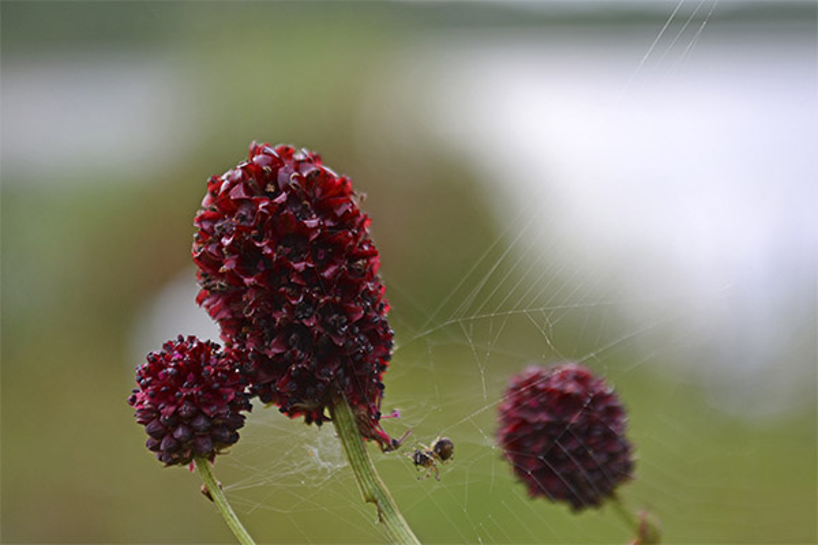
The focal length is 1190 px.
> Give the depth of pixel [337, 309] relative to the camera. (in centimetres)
roughly 8.8 cm
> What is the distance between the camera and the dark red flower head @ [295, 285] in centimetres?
roughly 8.7 cm
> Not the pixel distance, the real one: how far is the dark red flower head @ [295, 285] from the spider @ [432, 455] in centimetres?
roughly 2.5 cm
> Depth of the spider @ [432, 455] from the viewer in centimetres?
roughly 10.4 cm
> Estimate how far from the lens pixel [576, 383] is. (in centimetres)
roughly 9.7 cm
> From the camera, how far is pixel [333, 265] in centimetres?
roughly 8.8 cm
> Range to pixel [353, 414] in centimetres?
roughly 9.0 cm
